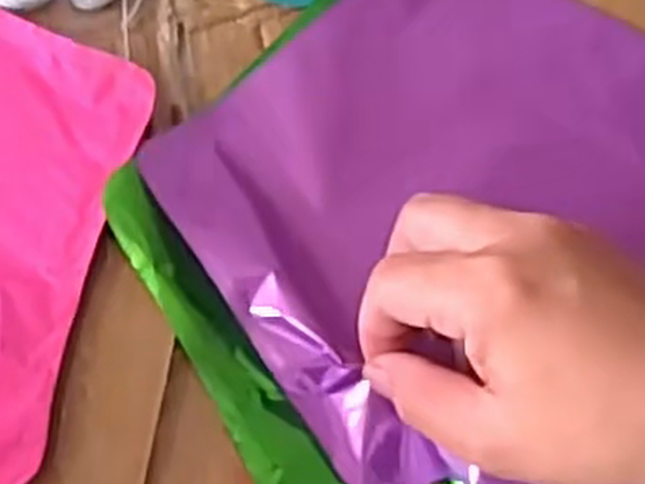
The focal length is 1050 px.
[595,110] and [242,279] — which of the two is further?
[595,110]

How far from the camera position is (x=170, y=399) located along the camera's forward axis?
14.50 inches

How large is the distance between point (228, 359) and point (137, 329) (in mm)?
34

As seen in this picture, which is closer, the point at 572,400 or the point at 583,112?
the point at 572,400

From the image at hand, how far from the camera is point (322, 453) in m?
0.358

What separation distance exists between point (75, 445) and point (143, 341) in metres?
0.042

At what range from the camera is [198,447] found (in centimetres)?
36.4

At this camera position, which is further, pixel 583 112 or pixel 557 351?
pixel 583 112

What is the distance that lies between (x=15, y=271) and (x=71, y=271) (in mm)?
20

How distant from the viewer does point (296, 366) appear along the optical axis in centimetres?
35.4

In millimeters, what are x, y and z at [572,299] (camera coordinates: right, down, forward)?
(67, 16, 286)

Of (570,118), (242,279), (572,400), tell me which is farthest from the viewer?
(570,118)

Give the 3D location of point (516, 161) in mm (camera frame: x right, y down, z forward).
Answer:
(71, -30, 389)

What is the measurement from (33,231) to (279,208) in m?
0.092

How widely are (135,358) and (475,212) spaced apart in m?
0.134

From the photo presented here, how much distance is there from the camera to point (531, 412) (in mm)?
288

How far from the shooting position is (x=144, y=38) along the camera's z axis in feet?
1.393

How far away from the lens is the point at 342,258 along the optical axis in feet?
1.202

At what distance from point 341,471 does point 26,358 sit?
4.55 inches

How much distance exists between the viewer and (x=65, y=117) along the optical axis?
0.402 metres

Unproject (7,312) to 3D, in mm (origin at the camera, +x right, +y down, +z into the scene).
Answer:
(-112, 25, 371)

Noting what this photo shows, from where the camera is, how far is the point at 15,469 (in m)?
0.354

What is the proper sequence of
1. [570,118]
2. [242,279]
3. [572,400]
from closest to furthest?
1. [572,400]
2. [242,279]
3. [570,118]
